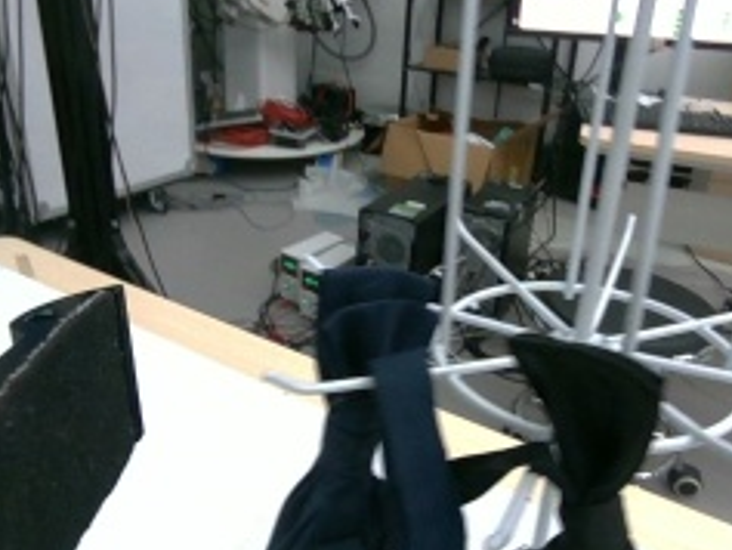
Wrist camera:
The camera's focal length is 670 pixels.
Please tell me the depth of pixel (477, 106) as seen from the camera.
3.21 meters
What is the distance between the camera and pixel (332, 199)?
2.78 meters
At what distance from the camera does pixel (23, 174) appear?
1.39 meters
